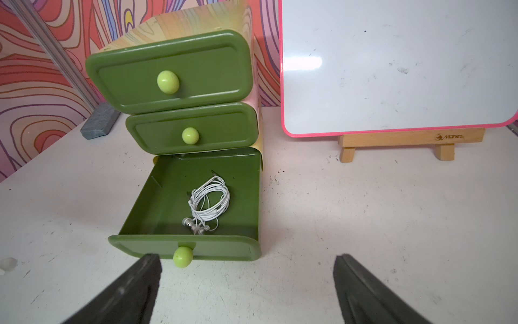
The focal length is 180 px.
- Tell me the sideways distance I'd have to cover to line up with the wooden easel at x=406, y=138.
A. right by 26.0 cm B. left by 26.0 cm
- A. right by 26.0 cm
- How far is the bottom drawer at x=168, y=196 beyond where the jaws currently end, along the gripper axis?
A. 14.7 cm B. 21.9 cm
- B. 21.9 cm
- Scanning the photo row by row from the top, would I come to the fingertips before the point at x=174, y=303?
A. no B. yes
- B. yes
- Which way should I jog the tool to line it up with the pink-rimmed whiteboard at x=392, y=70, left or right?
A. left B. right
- B. right
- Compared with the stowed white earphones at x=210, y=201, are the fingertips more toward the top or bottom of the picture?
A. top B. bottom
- B. bottom
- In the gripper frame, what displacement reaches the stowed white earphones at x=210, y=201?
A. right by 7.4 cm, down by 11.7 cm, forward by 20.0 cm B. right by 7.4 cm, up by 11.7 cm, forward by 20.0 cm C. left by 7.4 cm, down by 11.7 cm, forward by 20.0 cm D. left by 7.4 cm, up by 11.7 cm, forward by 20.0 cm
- C. left by 7.4 cm, down by 11.7 cm, forward by 20.0 cm
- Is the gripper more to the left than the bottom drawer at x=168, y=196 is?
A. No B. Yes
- A. No
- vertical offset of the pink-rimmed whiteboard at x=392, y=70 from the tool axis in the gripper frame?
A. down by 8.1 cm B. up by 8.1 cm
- B. up by 8.1 cm
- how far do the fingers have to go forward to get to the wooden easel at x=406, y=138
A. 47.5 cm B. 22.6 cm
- B. 22.6 cm
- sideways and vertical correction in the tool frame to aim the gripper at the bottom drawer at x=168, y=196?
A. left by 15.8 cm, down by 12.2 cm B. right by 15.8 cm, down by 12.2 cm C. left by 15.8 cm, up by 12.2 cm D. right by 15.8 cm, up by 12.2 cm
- A. left by 15.8 cm, down by 12.2 cm
